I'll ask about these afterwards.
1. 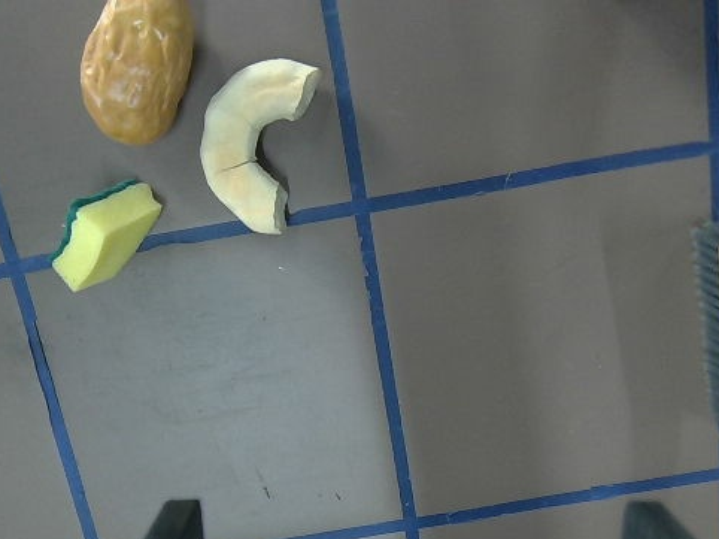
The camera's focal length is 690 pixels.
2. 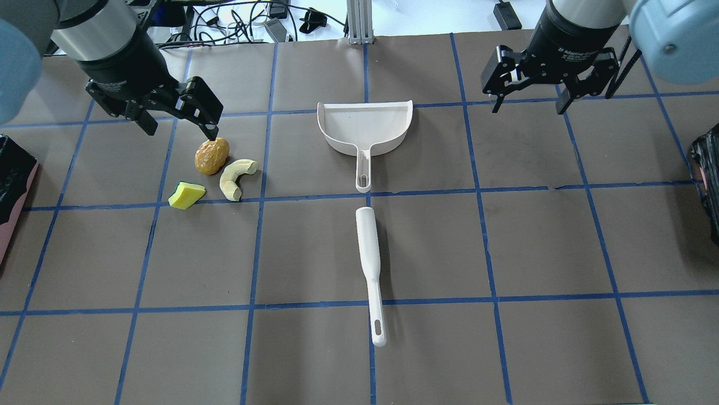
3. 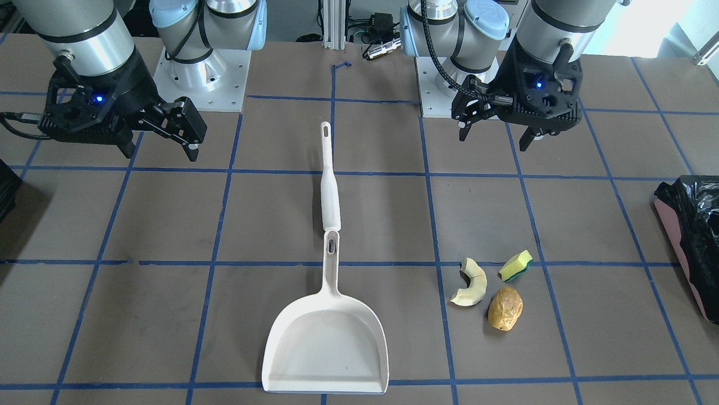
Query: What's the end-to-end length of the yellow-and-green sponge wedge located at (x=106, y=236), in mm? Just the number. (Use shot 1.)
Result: 79
